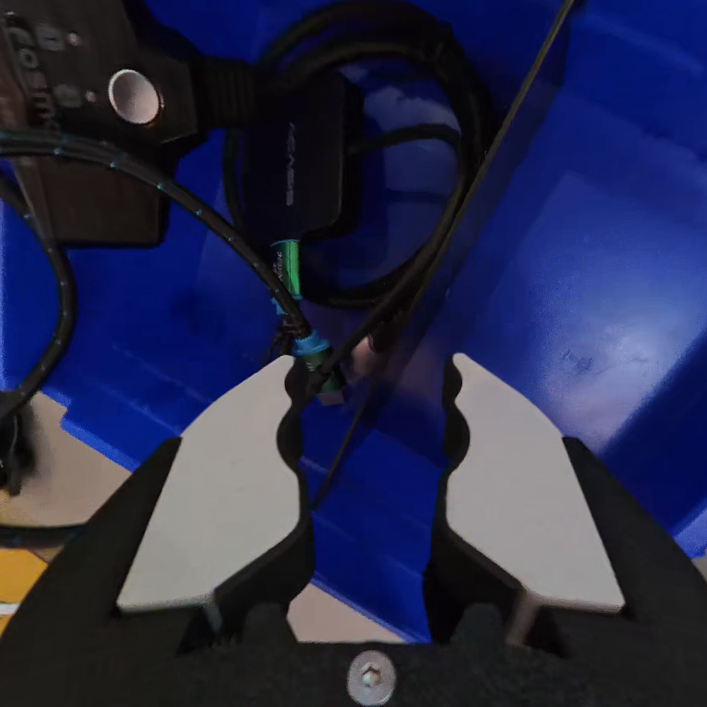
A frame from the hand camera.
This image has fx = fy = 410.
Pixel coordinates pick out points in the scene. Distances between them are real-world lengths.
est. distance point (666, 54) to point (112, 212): 181 millimetres
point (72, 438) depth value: 342 millimetres
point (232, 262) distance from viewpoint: 246 millimetres
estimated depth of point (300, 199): 186 millimetres
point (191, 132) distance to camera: 158 millimetres
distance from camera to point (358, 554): 170 millimetres
